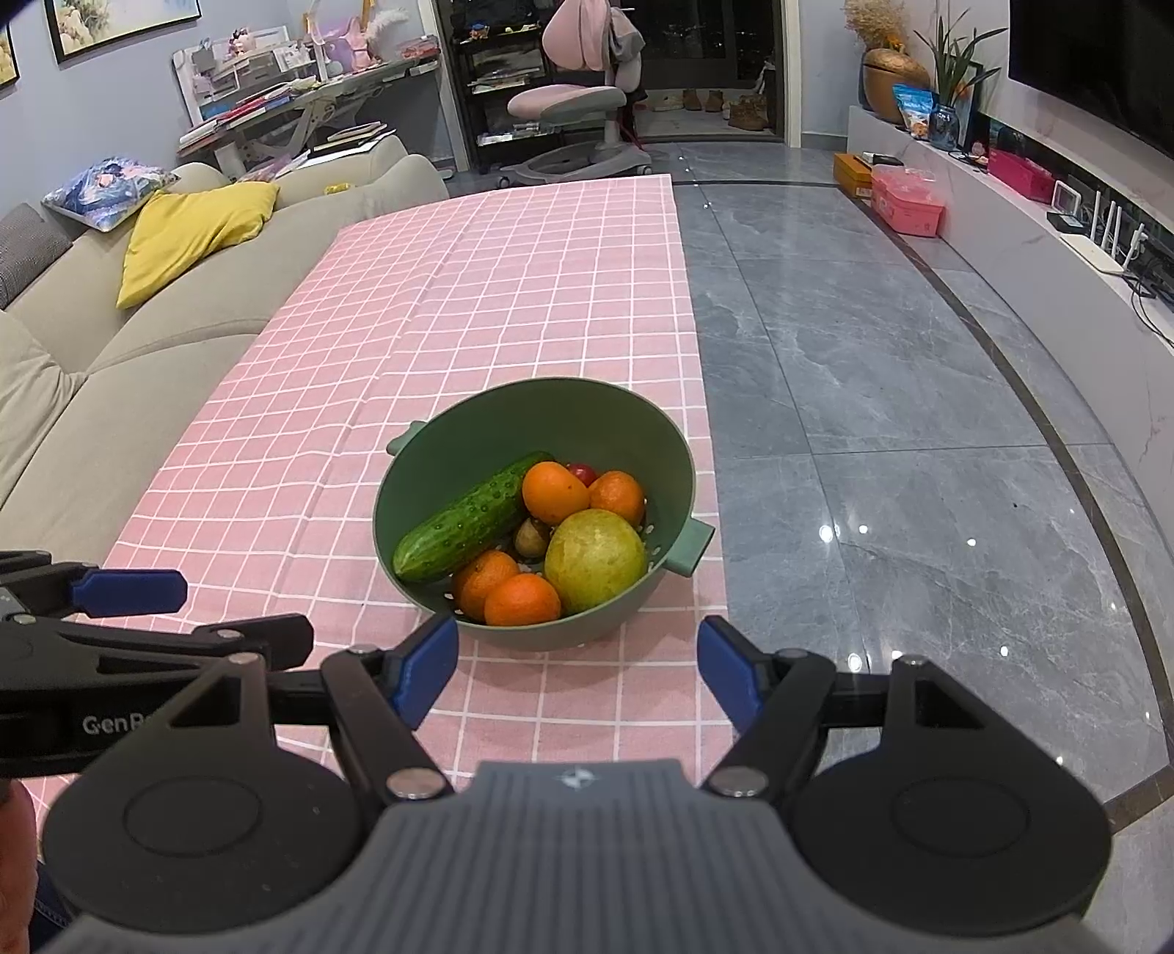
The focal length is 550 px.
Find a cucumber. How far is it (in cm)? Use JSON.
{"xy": [470, 518], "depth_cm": 32.8}
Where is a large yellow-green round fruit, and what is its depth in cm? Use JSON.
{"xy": [595, 562], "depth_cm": 30.1}
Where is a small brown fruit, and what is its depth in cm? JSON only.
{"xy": [531, 538], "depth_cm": 36.4}
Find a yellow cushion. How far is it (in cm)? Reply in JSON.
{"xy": [195, 235], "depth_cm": 100.1}
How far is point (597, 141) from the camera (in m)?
2.085
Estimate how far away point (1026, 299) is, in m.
1.082
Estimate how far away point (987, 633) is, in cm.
64.8
